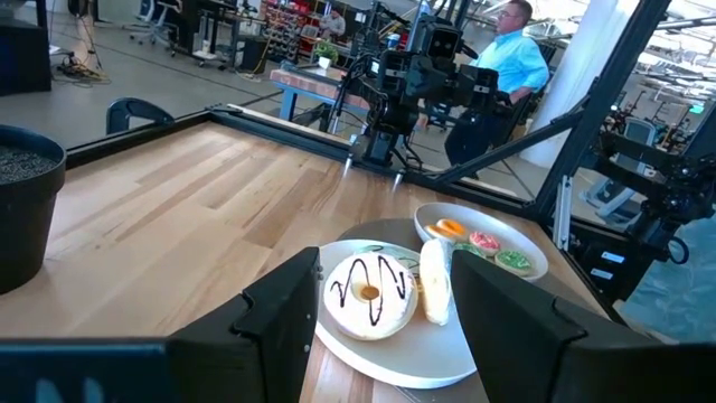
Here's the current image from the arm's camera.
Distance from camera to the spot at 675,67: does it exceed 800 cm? No
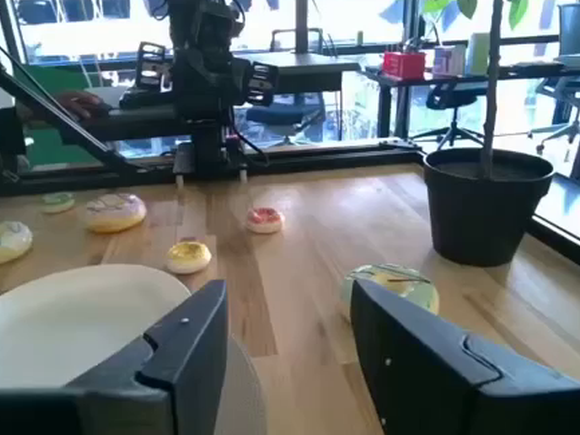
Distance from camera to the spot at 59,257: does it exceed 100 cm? No
